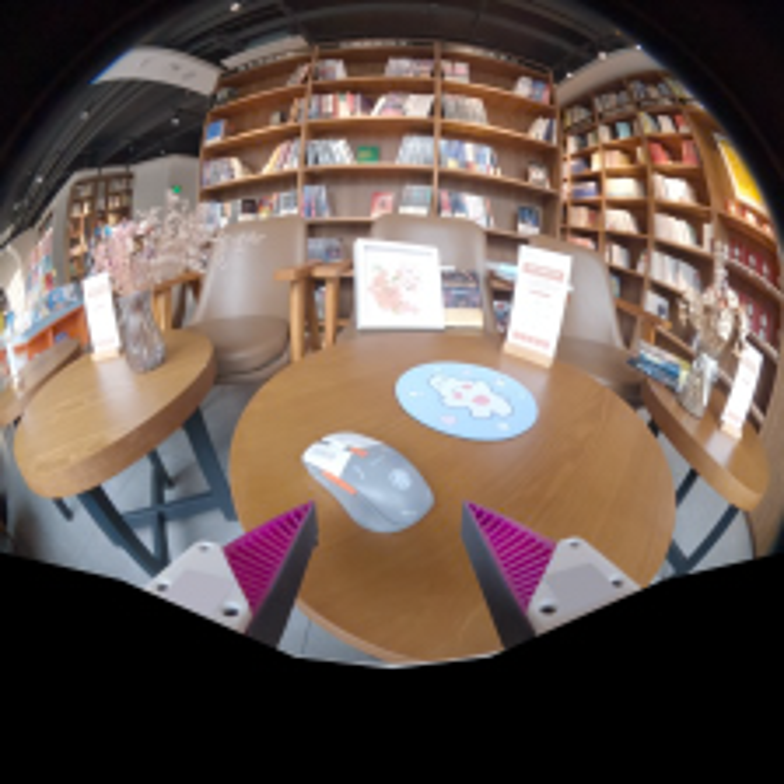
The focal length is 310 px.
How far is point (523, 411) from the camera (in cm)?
38.7
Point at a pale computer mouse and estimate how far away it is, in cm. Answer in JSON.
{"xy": [372, 481], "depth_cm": 23.6}
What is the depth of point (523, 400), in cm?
40.9
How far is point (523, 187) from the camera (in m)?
1.596
